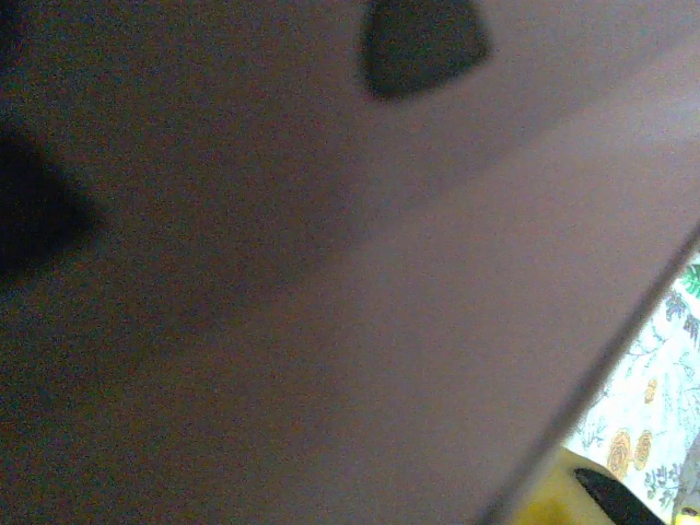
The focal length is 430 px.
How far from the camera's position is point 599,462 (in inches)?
9.22

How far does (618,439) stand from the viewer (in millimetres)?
247

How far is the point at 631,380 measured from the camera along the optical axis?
252 millimetres

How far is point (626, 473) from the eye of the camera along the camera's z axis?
0.259 metres

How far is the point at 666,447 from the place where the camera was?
0.993ft

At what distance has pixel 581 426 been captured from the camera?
0.216m

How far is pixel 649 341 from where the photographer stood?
0.863 feet

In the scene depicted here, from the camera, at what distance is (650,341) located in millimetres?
264
